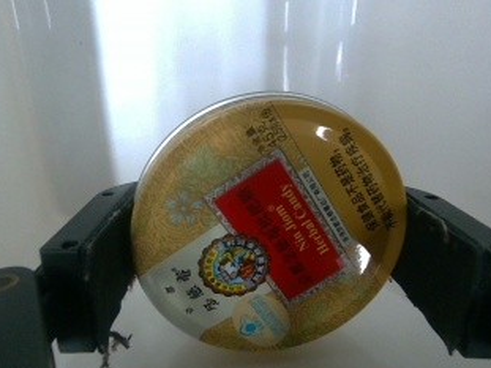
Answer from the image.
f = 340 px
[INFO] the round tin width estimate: 6.7 cm
